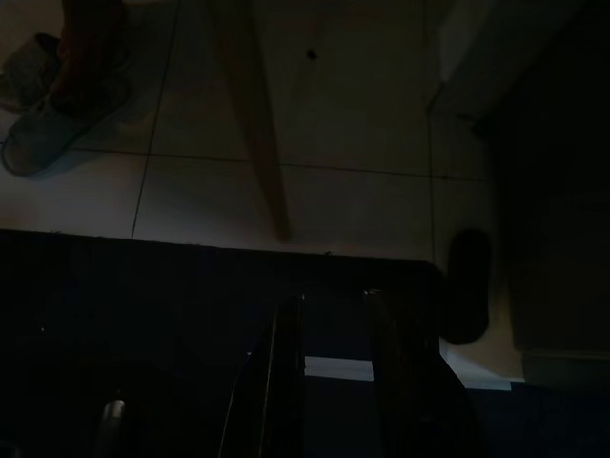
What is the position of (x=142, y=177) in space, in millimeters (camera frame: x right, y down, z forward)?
(-232, -66, 544)

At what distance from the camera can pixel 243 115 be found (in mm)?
233

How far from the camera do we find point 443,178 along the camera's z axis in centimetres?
56.2

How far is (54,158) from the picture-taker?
54.3 centimetres

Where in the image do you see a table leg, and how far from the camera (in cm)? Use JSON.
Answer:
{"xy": [254, 114], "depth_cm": 23.1}

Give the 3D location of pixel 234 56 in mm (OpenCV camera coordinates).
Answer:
(-37, -86, 198)

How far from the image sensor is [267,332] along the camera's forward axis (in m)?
0.09

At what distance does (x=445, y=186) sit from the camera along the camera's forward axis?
55.8 centimetres

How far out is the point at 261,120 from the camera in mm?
237

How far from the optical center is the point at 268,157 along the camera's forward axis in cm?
27.5

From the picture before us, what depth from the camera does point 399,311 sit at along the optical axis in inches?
3.44
